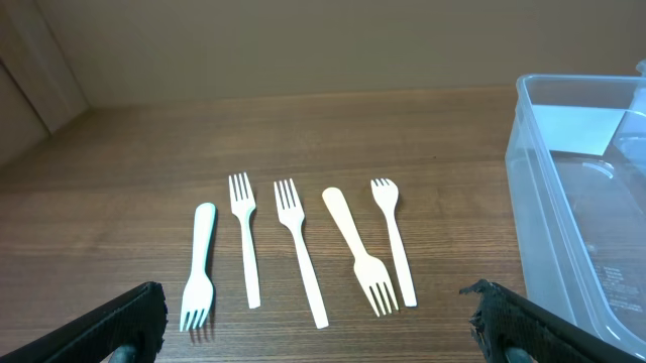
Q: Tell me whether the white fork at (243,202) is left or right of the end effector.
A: left
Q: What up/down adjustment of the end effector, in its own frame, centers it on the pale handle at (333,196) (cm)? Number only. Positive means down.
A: 10.5
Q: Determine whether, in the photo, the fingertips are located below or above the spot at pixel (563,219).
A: below
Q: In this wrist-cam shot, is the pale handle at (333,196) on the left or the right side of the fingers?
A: right
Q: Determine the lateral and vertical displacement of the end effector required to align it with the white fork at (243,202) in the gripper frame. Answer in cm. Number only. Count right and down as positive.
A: [-9.2, 11.3]
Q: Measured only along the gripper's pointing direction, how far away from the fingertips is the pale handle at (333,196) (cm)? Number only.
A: 25.5
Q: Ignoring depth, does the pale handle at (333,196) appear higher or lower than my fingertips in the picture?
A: higher
